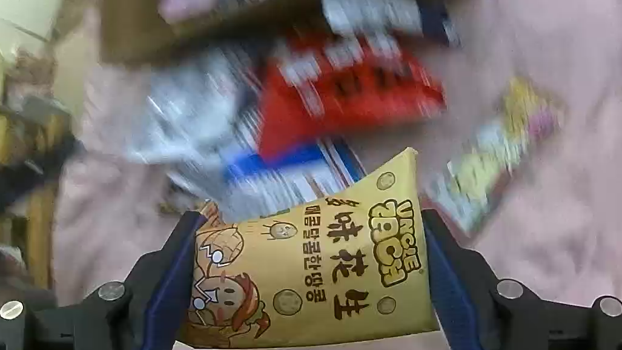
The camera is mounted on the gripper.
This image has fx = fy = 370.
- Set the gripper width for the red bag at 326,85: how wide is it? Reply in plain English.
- Around 0.054m, I'd say.
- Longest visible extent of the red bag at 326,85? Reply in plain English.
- Approximately 0.086m.
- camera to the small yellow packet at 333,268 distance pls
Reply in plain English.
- Its depth is about 0.092m.
